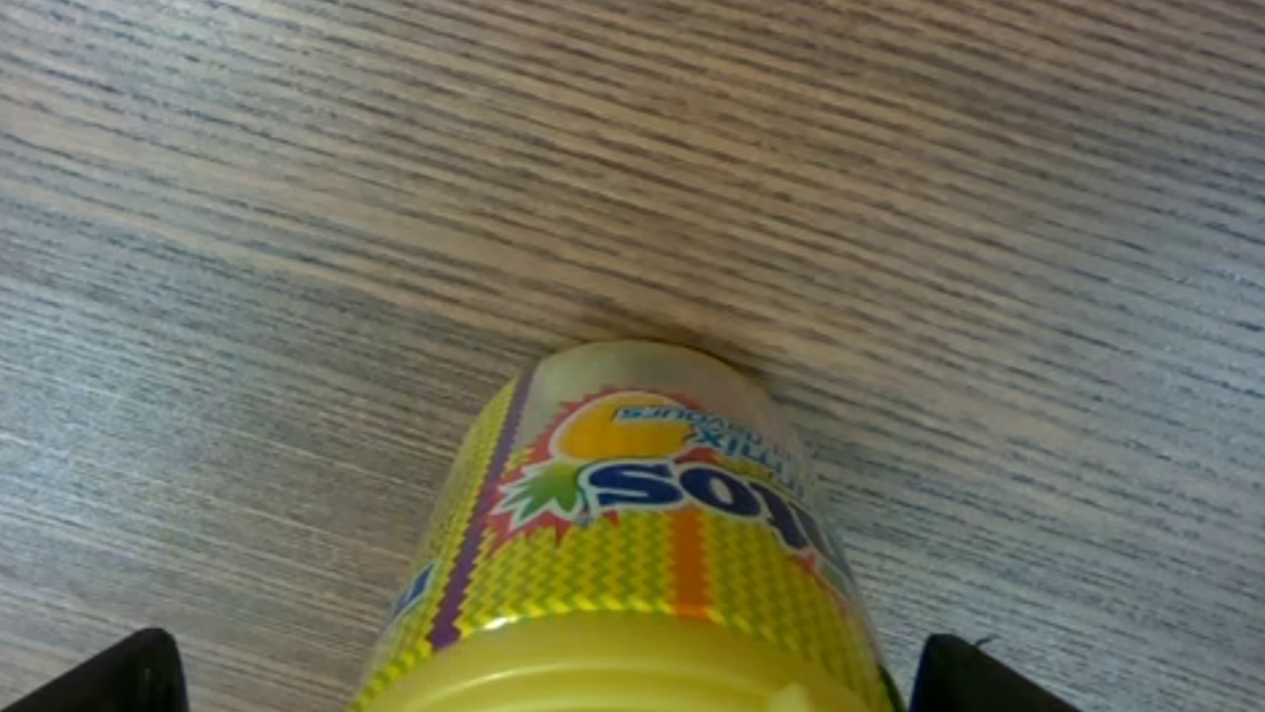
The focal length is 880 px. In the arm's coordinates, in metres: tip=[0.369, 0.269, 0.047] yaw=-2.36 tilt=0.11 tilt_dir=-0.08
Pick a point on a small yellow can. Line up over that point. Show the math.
Small yellow can: pixel (629, 689)
Spot straight below the gripper: (573, 445)
Gap right in the image: about 0.008 m
Gap up in the image: about 0.021 m, after correcting for the viewing angle (in raw pixels, the point is below the landing spot)
Image right, in the arm's axes = (cos(yaw), sin(yaw)) = (cos(-2.36), sin(-2.36)) = (-0.710, -0.704)
Image up, in the arm's axes = (-sin(yaw), cos(yaw)) = (0.704, -0.710)
Move = gap right * image right + gap up * image up = 0.008 * (-0.710, -0.704) + 0.021 * (0.704, -0.710) = (0.009, -0.021) m
Goal = tip + move = (0.369, 0.269) + (0.009, -0.021) = (0.378, 0.248) m
Length of the move = sqrt(0.009^2 + (-0.021)^2) = 0.023 m
Lined up to begin with (within 0.02 m)? 0.023 >= 0.02, so no
